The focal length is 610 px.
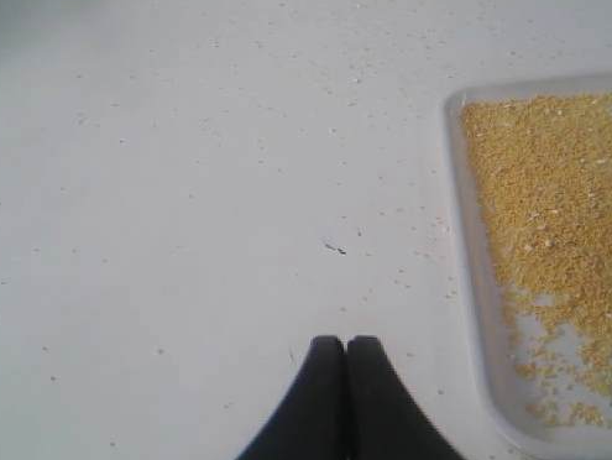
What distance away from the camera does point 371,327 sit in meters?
0.290

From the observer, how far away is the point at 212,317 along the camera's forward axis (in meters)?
0.311

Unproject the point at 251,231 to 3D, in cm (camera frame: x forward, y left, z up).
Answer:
(35.2, 3.1, -0.1)

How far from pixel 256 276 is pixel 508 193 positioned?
147 mm

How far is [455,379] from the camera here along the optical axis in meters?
0.263

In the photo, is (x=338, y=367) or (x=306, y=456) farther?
(x=338, y=367)

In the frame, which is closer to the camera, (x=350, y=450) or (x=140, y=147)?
(x=350, y=450)

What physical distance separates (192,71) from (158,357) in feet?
0.937

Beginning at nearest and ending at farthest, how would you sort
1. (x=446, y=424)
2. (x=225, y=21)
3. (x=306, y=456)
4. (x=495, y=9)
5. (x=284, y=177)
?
(x=306, y=456) → (x=446, y=424) → (x=284, y=177) → (x=495, y=9) → (x=225, y=21)

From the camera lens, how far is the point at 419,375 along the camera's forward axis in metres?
0.267

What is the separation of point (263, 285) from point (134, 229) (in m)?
0.100

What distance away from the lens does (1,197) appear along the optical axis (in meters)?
0.418

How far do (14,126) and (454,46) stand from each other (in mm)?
347

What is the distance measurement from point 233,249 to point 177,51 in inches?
10.52

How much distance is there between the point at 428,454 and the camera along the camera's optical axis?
76 mm

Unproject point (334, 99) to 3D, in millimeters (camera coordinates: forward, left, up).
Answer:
(441, -21, 95)

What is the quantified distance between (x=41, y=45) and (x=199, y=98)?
220 mm

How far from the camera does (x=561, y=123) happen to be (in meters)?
0.373

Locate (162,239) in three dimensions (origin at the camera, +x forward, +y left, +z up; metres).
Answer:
(0.360, 0.083, -0.005)

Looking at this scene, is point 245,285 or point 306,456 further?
point 245,285

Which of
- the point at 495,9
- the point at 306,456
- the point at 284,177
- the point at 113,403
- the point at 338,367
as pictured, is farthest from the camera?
the point at 495,9

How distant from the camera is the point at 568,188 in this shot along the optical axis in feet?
1.081

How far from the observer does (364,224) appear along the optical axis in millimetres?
340
